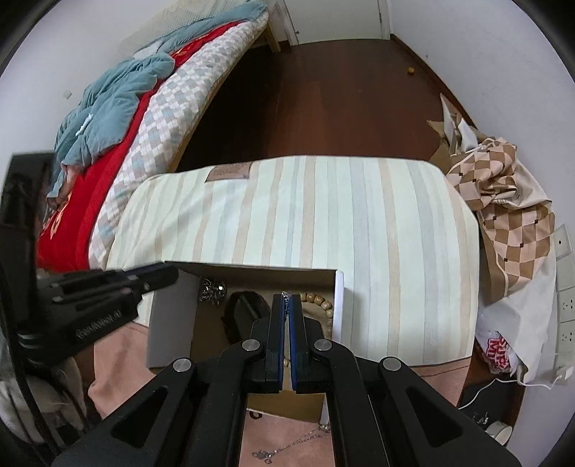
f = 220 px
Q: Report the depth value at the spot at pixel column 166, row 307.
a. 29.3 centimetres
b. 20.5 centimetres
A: b
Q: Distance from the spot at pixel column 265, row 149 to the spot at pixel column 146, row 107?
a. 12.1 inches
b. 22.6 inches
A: b
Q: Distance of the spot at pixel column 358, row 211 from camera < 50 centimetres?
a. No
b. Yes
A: b
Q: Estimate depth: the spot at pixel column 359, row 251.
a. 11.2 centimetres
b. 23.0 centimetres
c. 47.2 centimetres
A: b
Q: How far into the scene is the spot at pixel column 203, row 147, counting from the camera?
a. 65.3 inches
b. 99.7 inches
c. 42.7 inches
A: c
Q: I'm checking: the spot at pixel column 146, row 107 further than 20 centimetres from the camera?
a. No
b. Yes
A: b
